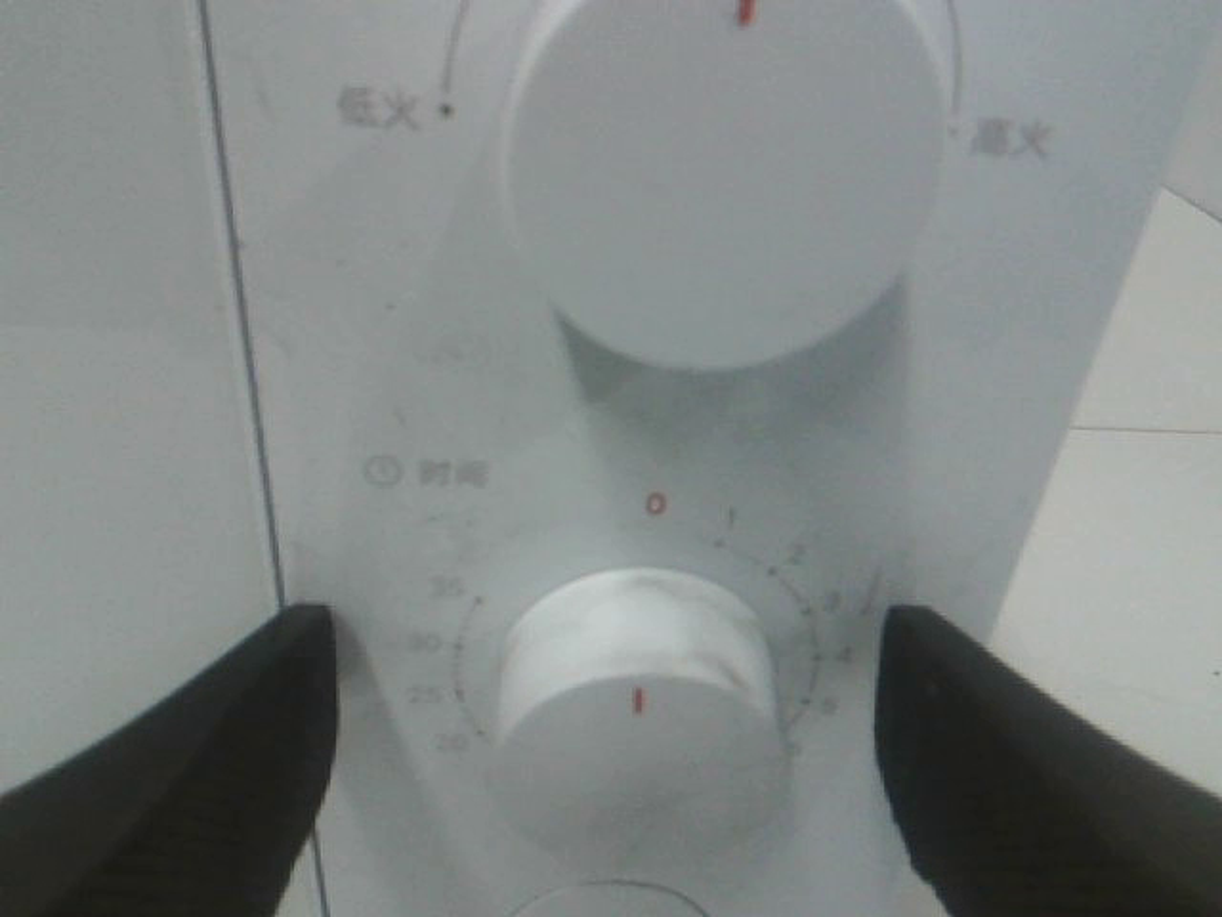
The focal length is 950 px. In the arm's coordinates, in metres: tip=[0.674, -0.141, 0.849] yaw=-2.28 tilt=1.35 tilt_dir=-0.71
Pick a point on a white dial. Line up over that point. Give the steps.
White dial: at (718, 176)
Going straight down, the gripper lands at: (613, 669)
Offset right in the image ≈ 0.007 m
Offset up in the image ≈ -0.006 m, ignoring height (the point only appears above the landing spot because of the viewpoint)
Image right, in the arm's axes = (cos(yaw), sin(yaw)) = (cos(-2.28), sin(-2.28)) = (-0.651, -0.759)
Image up, in the arm's axes = (-sin(yaw), cos(yaw)) = (0.759, -0.651)
Move = offset right × image right + offset up × image up = 0.007 × (-0.651, -0.759) + (-0.006) × (0.759, -0.651) = (-0.009, -0.001) m
New position = tip + move = (0.674, -0.141) + (-0.009, -0.001) = (0.665, -0.142) m
Distance to move = √((-0.009)² + (-0.001)²) = 0.009 m
Lined up before the move (within 0.02 m)? 0.009 < 0.02, so yes
